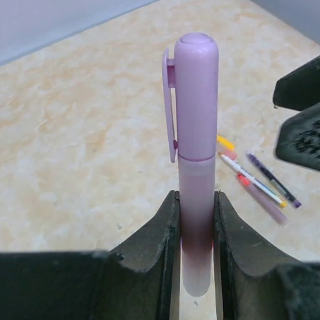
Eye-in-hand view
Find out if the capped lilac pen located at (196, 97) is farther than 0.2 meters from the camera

no

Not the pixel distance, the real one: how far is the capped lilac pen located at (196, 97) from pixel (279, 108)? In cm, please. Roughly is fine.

Looks like 51 centimeters.

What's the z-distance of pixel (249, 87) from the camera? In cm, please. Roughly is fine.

Pixel (249, 87) sits about 58 centimeters away.

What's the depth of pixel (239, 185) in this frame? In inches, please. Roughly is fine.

The camera is 18 inches from pixel (239, 185).

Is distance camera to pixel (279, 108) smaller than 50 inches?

yes

